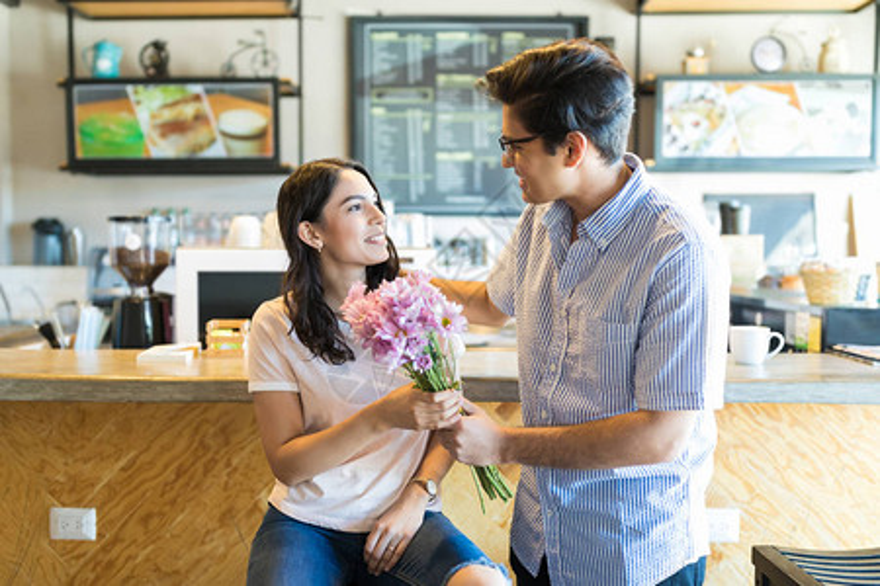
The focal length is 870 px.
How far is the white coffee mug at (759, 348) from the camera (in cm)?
194.2
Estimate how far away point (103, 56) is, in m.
4.89
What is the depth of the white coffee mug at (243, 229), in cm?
307.0
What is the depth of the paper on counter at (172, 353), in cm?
200.6
